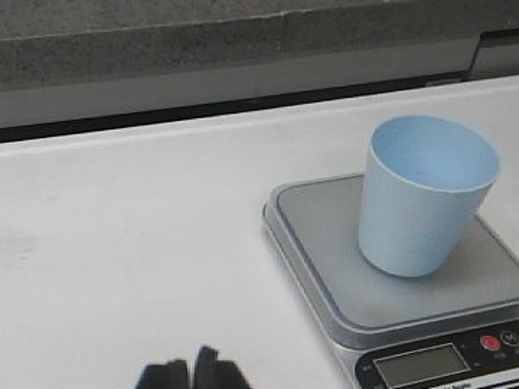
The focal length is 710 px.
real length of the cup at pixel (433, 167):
0.10 m
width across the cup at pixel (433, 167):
0.07 m
